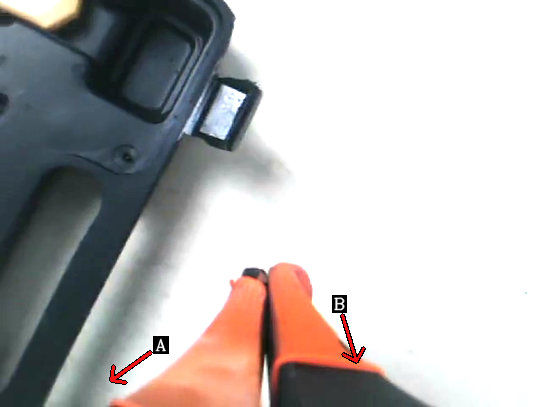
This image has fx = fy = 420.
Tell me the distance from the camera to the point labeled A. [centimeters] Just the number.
16.7
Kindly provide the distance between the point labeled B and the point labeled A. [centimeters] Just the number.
13.1
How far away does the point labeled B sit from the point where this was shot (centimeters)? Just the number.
7.3
